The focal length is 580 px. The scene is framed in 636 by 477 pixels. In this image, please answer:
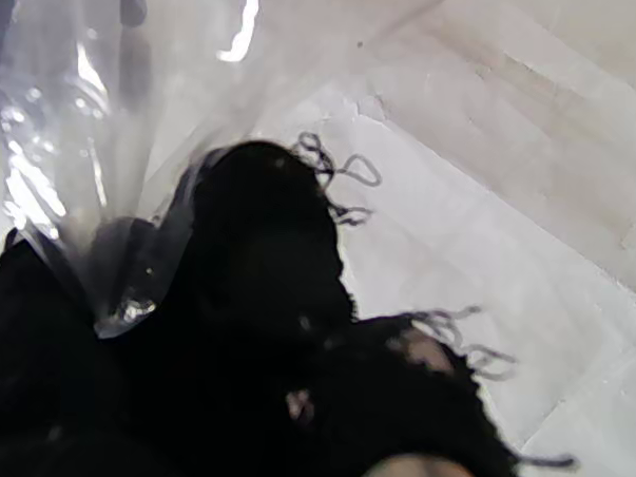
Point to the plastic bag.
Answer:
[113, 45]

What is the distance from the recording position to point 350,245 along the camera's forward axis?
455 millimetres

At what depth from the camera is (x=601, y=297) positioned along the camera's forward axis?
1.368 feet

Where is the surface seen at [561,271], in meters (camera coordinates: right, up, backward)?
(0.153, -0.020, -0.420)

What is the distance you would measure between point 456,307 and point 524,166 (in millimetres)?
109

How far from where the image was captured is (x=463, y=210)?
427 millimetres

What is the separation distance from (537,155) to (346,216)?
131mm

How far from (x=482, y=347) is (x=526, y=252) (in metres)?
0.075

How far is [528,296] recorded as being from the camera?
1.410ft

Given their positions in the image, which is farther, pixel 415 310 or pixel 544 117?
pixel 415 310

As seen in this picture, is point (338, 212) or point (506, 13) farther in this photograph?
point (338, 212)

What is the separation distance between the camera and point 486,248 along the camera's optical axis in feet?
1.410

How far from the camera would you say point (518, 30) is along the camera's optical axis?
15.52 inches

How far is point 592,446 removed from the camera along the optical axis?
0.440m

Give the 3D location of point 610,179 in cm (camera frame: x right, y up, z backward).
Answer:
(17.6, 3.8, -40.0)

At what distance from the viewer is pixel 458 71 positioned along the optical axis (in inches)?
16.03

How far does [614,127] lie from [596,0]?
77mm
